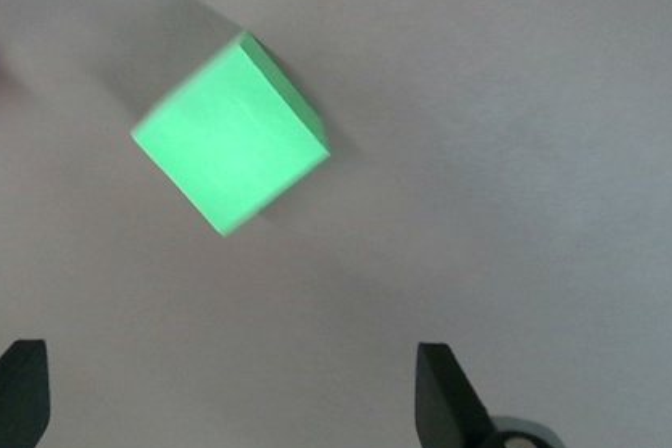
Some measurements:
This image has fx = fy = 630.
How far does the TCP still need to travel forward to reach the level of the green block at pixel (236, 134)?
Roughly 4.3 inches.
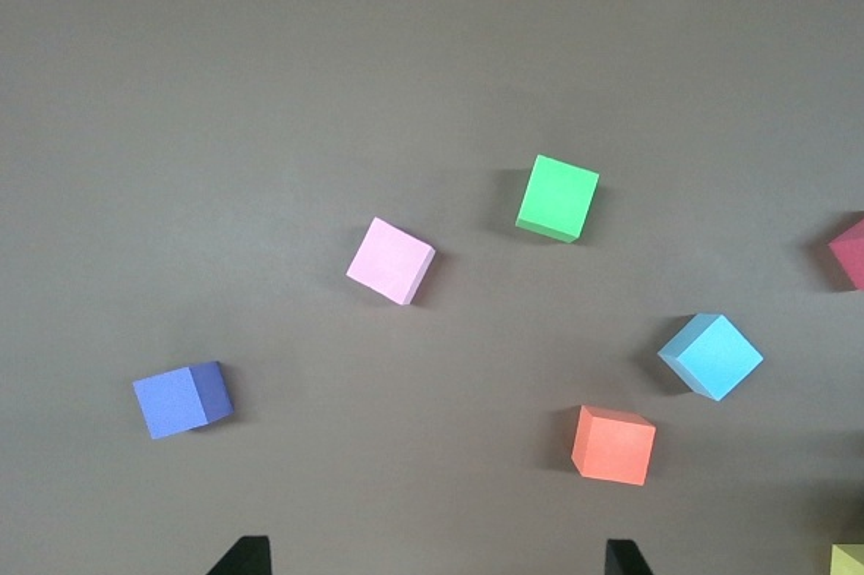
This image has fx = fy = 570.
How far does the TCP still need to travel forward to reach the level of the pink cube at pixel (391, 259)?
Roughly 15.2 inches.
